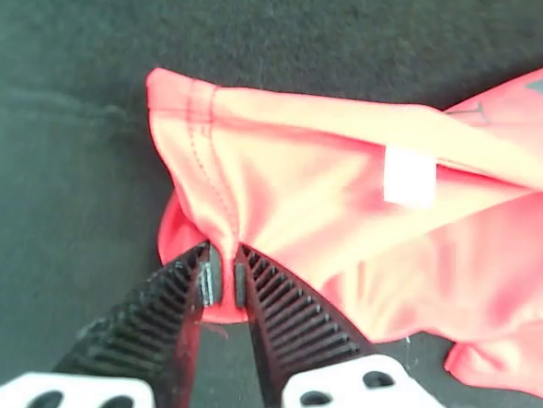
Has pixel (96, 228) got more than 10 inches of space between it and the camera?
no
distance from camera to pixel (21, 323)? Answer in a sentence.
Pixel (21, 323) appears at a camera distance of 9 inches.
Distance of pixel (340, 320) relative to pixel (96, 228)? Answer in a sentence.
Taking depth into account, pixel (96, 228) and pixel (340, 320) are 5 inches apart.
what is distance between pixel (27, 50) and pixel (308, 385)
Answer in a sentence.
In the real scene, pixel (27, 50) and pixel (308, 385) are separated by 6 inches, point to point.
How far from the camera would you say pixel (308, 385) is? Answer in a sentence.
The distance between the camera and pixel (308, 385) comes out to 3 inches.
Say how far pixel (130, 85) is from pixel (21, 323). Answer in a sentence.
The estimated distance from pixel (21, 323) to pixel (130, 85) is 6 inches.
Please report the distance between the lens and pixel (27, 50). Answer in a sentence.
The picture puts pixel (27, 50) at a depth of 6 inches.
